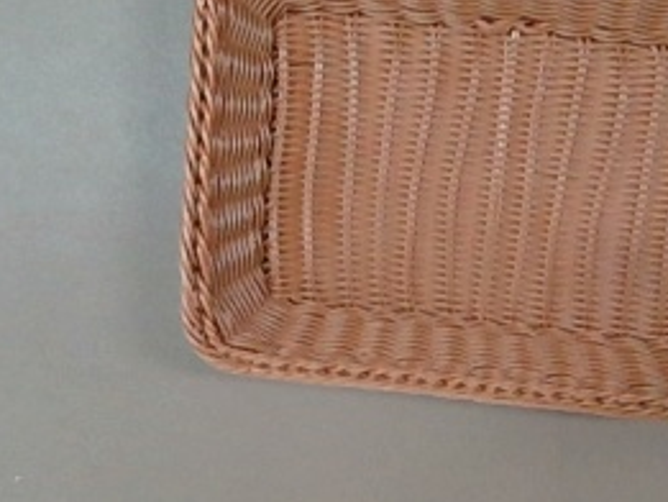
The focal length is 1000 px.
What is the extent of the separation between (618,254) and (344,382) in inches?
7.29

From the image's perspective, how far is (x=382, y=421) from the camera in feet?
2.042

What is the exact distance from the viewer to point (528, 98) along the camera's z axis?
0.595 meters

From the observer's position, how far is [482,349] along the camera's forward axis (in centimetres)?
58.7

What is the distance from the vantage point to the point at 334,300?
24.38 inches

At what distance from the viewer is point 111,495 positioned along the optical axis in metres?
0.645

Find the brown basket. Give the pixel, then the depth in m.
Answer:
[231,139], 0.580 m

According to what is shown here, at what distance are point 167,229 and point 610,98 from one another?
279 millimetres

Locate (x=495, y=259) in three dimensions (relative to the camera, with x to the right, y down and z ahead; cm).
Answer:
(9.9, 0.6, 60.5)

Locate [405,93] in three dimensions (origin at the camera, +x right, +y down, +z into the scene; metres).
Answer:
(0.044, -0.093, 0.603)

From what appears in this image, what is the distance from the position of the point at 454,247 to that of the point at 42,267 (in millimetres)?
255

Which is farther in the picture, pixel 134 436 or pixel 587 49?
pixel 134 436

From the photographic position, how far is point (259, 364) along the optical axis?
0.570 metres

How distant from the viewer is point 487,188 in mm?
602

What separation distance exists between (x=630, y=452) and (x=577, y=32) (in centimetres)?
26.0

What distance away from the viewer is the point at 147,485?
2.107 feet
